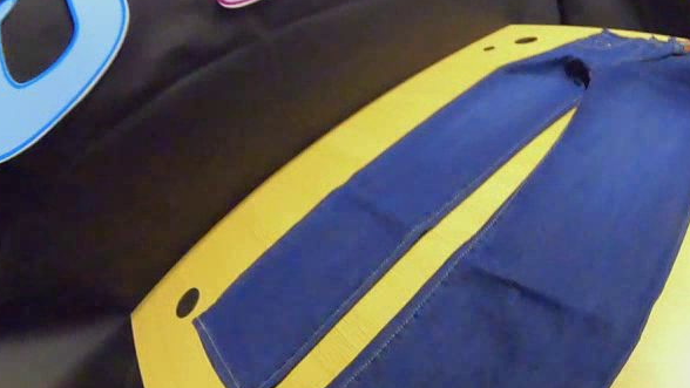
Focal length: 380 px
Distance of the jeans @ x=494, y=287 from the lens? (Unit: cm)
Approx. 27.7 cm
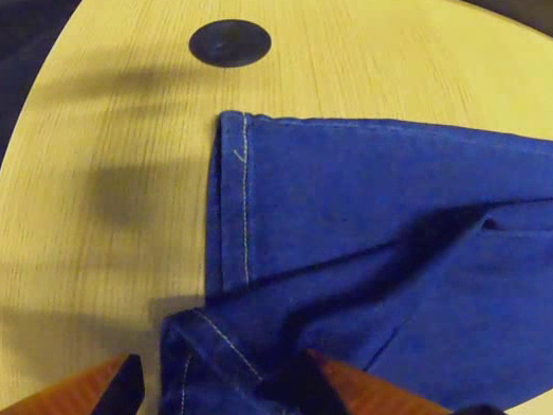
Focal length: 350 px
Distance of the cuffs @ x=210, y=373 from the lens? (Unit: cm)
Approx. 13.8 cm
